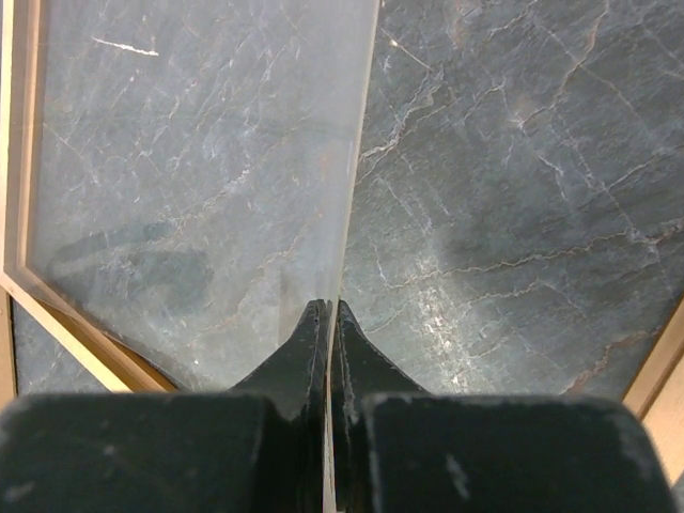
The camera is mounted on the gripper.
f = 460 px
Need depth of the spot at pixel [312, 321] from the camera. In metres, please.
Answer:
In this image, the depth of the spot at pixel [312, 321] is roughly 0.119 metres.
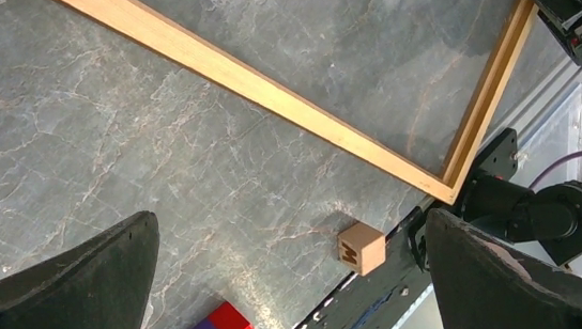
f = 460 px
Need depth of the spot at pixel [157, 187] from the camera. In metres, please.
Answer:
In this image, the depth of the spot at pixel [157, 187] is roughly 0.282 metres.
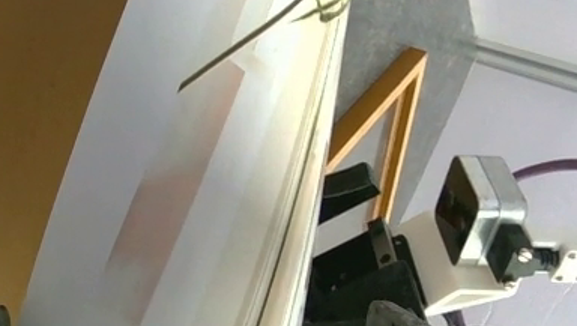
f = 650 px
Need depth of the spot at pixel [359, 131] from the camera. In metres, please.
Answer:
In this image, the depth of the spot at pixel [359, 131] is roughly 0.571 metres.
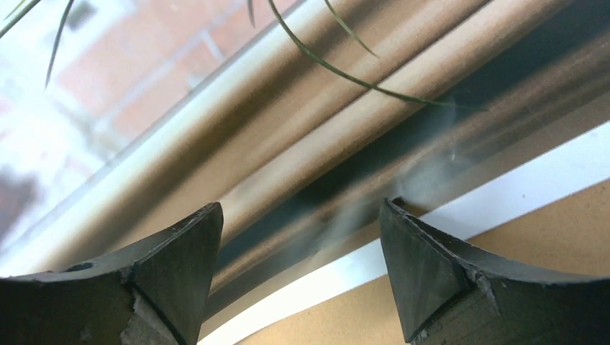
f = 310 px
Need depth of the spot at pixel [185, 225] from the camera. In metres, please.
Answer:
In this image, the depth of the spot at pixel [185, 225] is roughly 0.109 metres.
